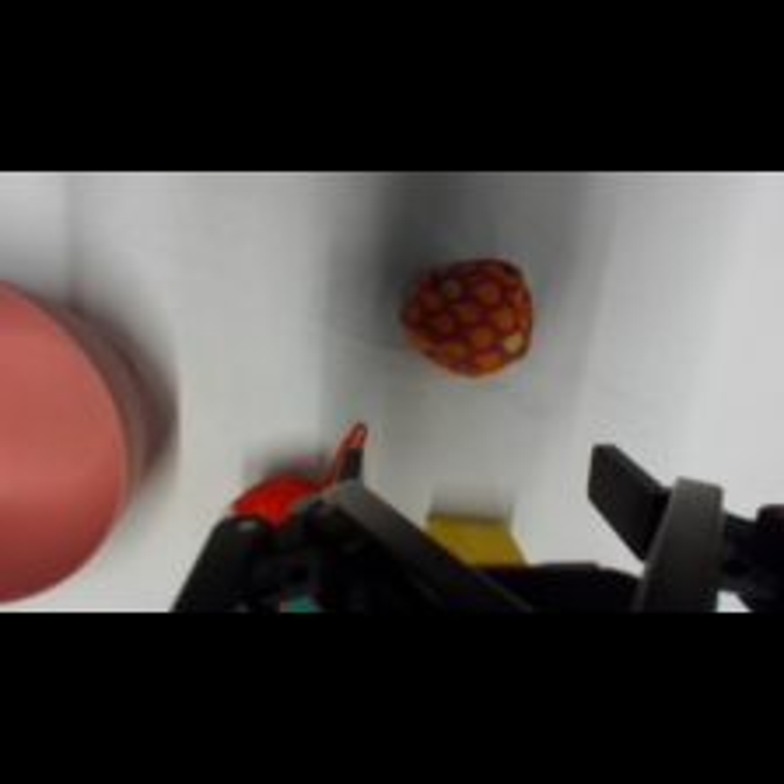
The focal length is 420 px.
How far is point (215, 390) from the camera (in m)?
0.260
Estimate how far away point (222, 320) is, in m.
0.251
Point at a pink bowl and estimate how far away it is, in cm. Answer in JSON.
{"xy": [71, 435], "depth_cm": 26.2}
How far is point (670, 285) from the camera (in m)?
0.258
